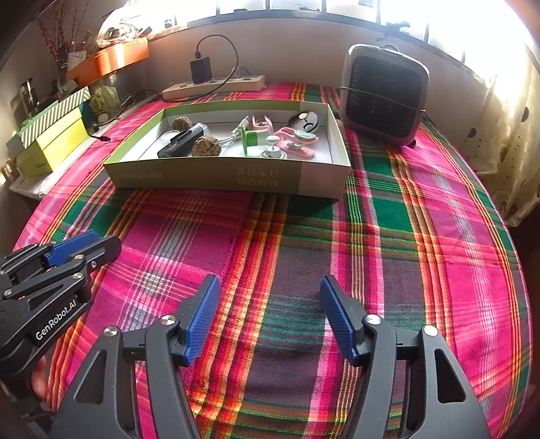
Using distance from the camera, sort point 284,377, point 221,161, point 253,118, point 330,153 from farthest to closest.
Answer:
point 253,118 → point 330,153 → point 221,161 → point 284,377

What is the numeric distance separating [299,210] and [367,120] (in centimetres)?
17.8

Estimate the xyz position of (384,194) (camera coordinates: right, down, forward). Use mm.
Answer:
(111, -31, 176)

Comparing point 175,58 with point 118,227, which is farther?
point 175,58

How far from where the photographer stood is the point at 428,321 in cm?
10.0

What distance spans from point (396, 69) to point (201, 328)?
30.8 centimetres

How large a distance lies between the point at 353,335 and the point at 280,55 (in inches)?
23.03

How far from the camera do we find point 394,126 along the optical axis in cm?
21.2

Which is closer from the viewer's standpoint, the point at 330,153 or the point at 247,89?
the point at 330,153

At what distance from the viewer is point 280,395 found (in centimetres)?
8.3

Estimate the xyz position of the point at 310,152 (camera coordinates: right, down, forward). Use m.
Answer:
(0.044, -0.079, 0.208)

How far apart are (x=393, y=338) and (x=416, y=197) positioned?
172 millimetres

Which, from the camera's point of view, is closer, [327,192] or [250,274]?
[250,274]

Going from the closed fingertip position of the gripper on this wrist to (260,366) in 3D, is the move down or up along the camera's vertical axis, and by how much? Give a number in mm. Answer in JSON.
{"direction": "down", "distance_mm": 39}

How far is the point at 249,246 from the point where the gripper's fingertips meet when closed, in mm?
31

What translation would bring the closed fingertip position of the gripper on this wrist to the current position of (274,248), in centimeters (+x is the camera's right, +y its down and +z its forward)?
(0.3, -2.1, 1.3)

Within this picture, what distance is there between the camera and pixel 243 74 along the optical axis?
446 mm

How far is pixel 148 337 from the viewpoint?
0.194 ft

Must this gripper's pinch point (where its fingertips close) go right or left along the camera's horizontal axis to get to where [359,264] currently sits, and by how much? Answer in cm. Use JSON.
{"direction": "right", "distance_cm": 6.2}

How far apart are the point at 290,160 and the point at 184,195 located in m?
0.100

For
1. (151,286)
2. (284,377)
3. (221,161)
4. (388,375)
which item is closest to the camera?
(388,375)

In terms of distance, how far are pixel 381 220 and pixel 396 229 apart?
0.015 m

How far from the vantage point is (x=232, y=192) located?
17.8 centimetres

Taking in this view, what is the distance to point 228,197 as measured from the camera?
174 millimetres

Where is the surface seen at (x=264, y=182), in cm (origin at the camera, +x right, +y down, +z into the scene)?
(-0.3, -3.5, 16.5)

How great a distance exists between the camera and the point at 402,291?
0.385ft

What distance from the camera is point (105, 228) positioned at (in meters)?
0.156
